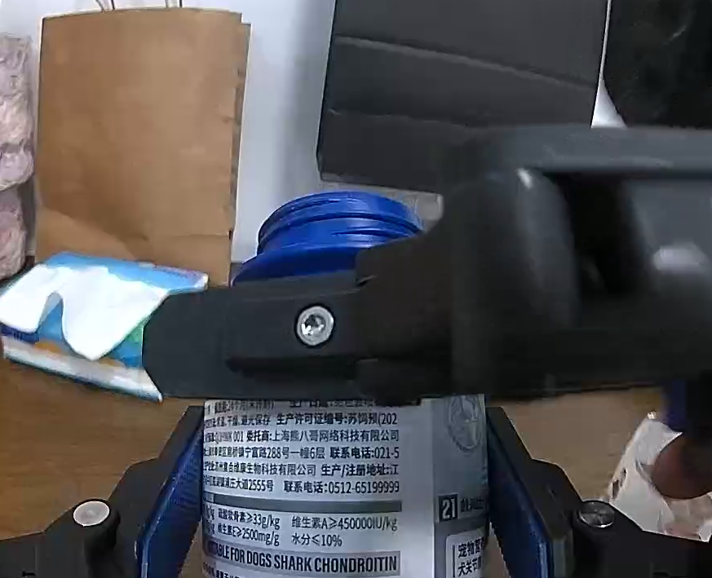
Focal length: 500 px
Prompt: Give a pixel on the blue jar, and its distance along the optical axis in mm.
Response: (347, 516), 75 millimetres

